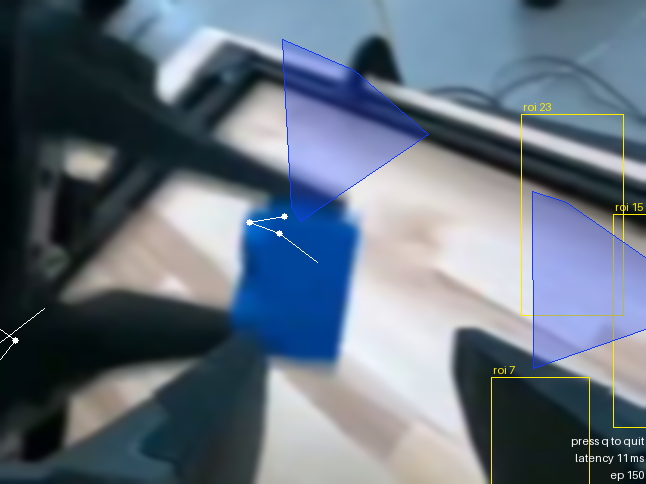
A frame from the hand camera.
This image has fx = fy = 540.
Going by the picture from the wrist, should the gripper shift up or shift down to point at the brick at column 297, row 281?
up
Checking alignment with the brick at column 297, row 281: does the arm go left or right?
left
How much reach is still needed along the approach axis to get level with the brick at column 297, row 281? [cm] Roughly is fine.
1 centimeter
